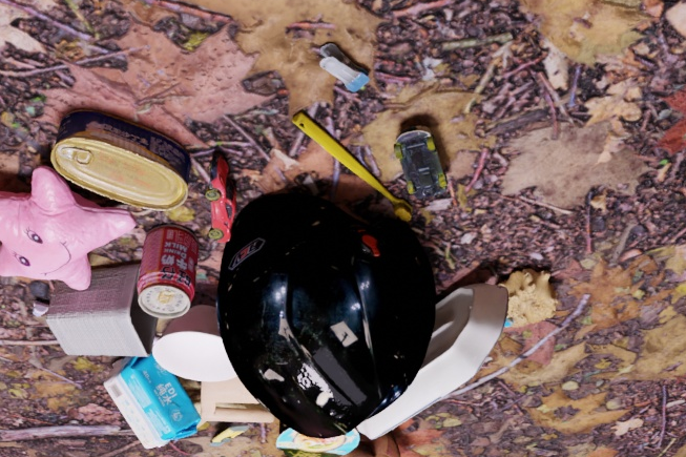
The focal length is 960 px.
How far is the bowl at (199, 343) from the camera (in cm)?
120.8
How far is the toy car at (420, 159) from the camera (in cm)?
100.5
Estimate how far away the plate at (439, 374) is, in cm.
118.1
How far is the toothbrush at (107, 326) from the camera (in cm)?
127.7
